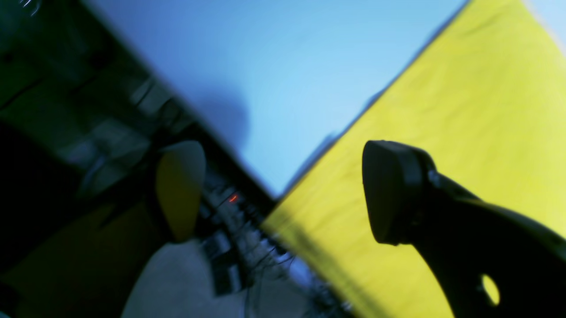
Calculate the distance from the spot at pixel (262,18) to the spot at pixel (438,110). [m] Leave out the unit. 0.203
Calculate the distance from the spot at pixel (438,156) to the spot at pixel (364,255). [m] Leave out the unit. 0.120
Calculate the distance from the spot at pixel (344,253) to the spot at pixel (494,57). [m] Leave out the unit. 0.266
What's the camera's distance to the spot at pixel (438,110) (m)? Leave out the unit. 0.240
